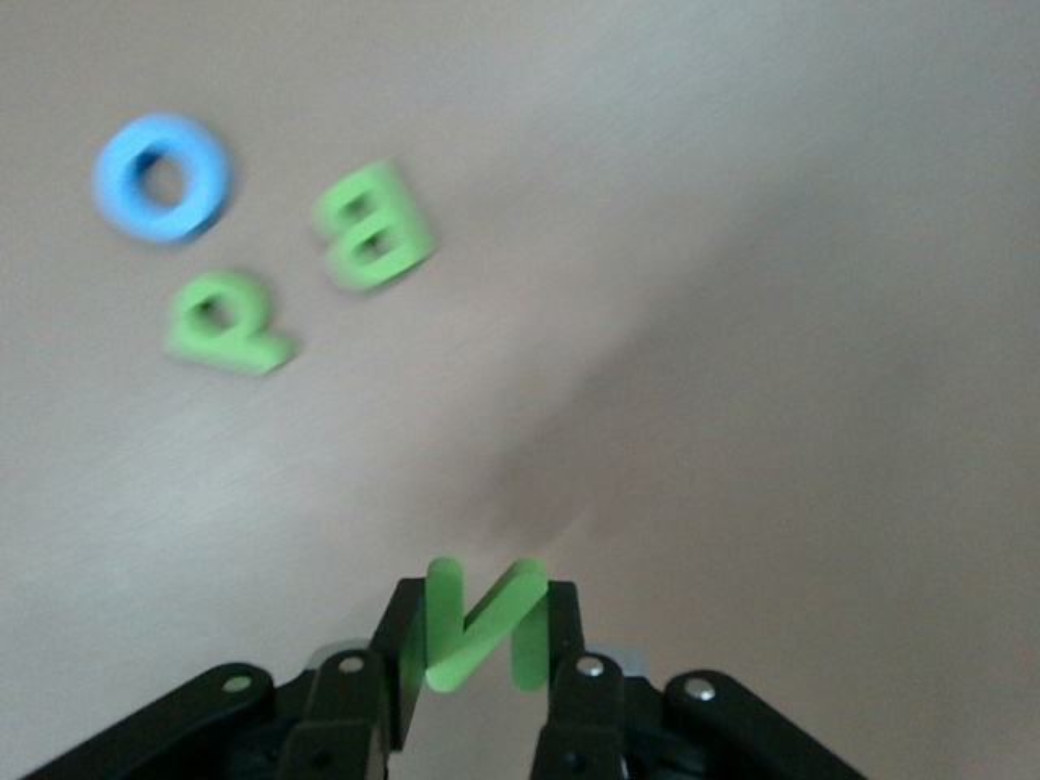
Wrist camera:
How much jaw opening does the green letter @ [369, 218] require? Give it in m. 0.028 meters.
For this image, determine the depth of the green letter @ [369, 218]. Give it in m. 0.180 meters.
